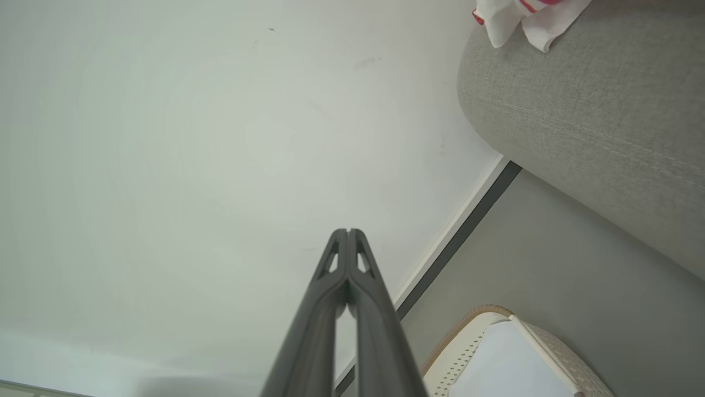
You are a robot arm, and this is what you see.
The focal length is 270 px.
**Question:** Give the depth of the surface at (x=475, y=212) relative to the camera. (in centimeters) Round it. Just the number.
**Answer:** 66

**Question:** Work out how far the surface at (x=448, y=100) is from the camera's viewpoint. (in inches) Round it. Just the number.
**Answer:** 21

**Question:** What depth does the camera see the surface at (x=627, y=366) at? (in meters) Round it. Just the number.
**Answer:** 0.35

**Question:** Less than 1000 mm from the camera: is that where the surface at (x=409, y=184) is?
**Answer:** yes

